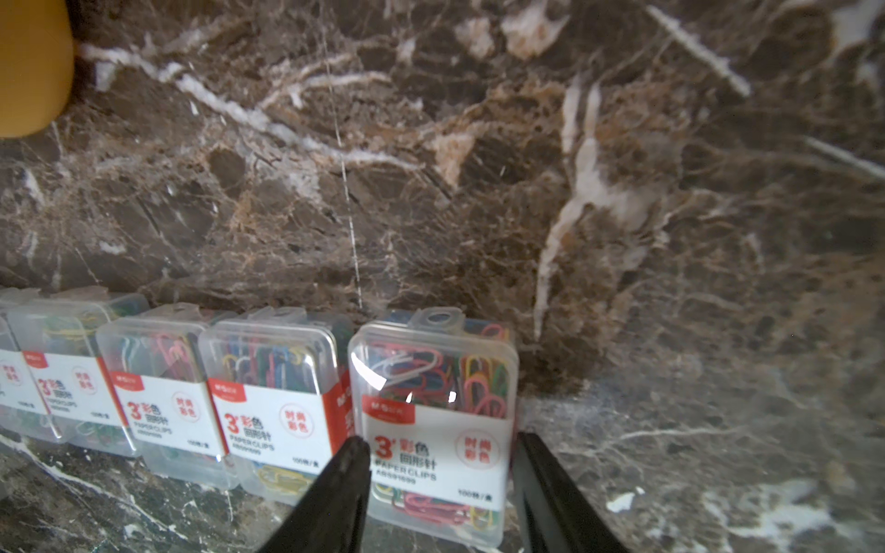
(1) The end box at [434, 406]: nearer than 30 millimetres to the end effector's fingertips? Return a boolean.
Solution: true
